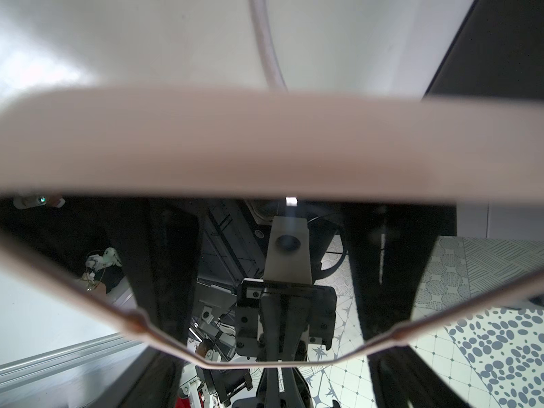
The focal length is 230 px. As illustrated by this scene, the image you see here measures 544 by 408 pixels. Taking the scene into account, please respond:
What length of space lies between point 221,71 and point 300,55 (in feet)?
0.115

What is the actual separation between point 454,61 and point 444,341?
2.323ft

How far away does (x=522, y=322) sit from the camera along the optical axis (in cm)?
54.7

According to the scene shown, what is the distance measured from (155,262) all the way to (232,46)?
7.4cm

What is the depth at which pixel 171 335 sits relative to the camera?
0.083 m

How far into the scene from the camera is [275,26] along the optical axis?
0.271 ft

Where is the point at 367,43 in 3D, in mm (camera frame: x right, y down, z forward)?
(46, -73, 107)

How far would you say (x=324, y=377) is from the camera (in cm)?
68.4

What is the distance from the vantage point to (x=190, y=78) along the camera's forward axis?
0.084 meters

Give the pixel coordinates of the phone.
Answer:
(272, 141)

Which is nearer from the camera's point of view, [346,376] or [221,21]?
[221,21]

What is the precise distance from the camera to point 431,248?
60 mm

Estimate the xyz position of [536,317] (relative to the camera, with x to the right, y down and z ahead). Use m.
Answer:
(0.637, 0.254, 0.540)

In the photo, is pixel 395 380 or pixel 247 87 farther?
pixel 247 87

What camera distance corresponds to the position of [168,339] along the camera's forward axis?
0.080 metres

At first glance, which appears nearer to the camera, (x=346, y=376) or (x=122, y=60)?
(x=122, y=60)

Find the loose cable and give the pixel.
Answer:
[264,41]

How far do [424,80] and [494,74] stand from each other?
43mm

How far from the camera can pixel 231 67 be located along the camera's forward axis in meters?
0.087
